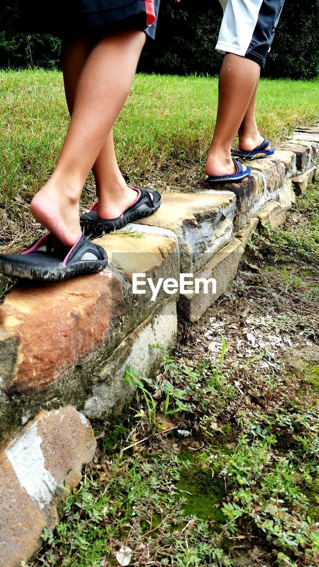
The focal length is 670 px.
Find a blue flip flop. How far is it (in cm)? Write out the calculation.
Pixel: (231, 176)
Edges: (206, 180), (250, 169)
Size in pixels = sqrt((250 - 206)**2 + (180 - 169)**2) = 45 px
True size ~ 15.2 cm
Distance = focal length * true size / size in pixels = 670 * 15.2 / 45 = 226.3 cm
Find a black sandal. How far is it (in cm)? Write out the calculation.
Pixel: (126, 216)
Edges: (83, 229), (161, 198)
Size in pixels = sqrt((161 - 83)**2 + (229 - 198)**2) = 84 px
True size ~ 22.4 cm
Distance = focal length * true size / size in pixels = 670 * 22.4 / 84 = 178.7 cm
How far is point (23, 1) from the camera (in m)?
1.49
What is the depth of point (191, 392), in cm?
170.2
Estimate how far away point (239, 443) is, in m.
1.57
